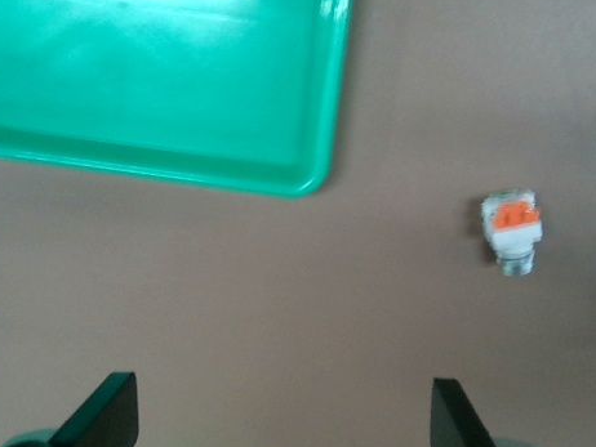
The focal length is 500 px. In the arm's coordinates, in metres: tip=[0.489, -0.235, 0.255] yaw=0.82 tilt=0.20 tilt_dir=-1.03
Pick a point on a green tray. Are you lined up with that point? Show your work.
Green tray: pixel (147, 39)
Going straight down, the gripper lands at: (321, 204)
Offset right in the image ≈ -0.130 m
Offset up in the image ≈ 0.134 m
Image right, in the arm's axes = (cos(yaw), sin(yaw)) = (cos(0.82), sin(0.82)) = (0.682, 0.731)
Image up, in the arm's axes = (-sin(yaw), cos(yaw)) = (-0.731, 0.682)
Move = offset right × image right + offset up × image up = -0.130 × (0.682, 0.731) + 0.134 × (-0.731, 0.682) = (-0.187, -0.004) m
Target = tip + move = (0.489, -0.235) + (-0.187, -0.004) = (0.302, -0.239) m
Length of the move = √((-0.187)² + (-0.004)²) = 0.187 m
Lined up (within 0.02 m)? 0.187 ≥ 0.02, so no
